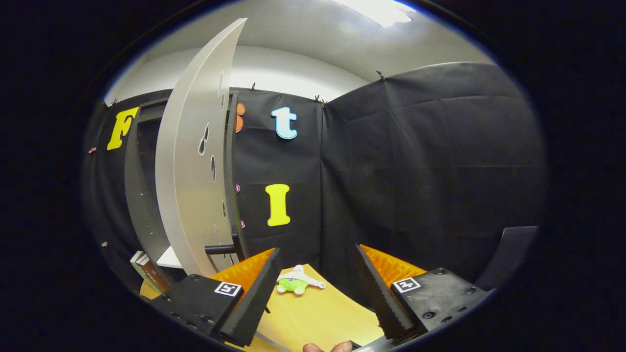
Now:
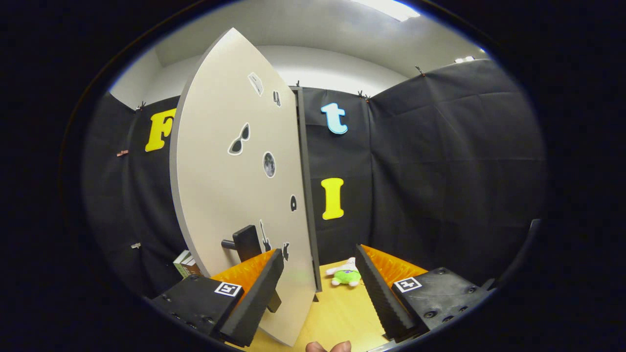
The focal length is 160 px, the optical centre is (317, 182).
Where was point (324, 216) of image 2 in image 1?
[269, 222]
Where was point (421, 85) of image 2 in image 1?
[379, 90]
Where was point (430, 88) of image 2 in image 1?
[388, 93]
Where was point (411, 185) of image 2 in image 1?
[359, 192]
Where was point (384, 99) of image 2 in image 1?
[339, 104]
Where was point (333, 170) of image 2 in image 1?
[278, 176]
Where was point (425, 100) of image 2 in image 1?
[379, 105]
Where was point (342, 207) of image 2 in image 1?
[288, 214]
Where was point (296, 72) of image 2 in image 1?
[252, 74]
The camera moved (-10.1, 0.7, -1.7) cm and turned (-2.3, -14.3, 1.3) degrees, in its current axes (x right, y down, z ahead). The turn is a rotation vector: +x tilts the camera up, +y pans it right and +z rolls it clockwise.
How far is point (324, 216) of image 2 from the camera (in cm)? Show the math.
Same point in image 1: (269, 222)
Lens distortion: too large to triangulate
Depth by eye ~ 114.1 cm
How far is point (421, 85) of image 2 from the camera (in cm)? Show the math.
Same point in image 1: (379, 90)
Lens distortion: too large to triangulate
Depth by eye ~ 56.7 cm
